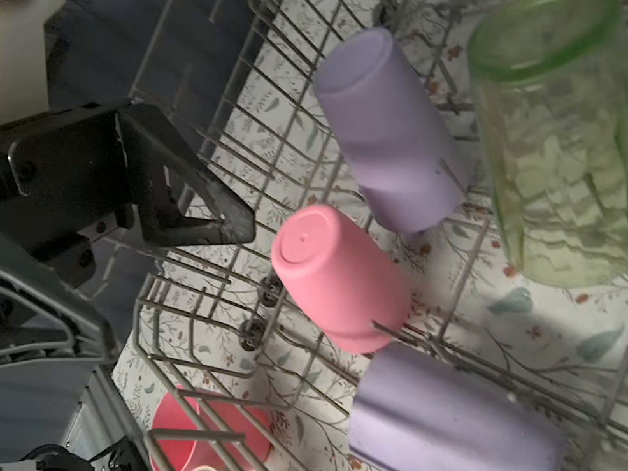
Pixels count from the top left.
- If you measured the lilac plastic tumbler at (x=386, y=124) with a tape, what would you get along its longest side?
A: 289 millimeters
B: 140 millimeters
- B
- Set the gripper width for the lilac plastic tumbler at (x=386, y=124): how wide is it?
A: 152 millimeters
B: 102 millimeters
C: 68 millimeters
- C
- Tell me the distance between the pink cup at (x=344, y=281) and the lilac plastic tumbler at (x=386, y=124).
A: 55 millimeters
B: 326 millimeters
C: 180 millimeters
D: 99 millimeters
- D
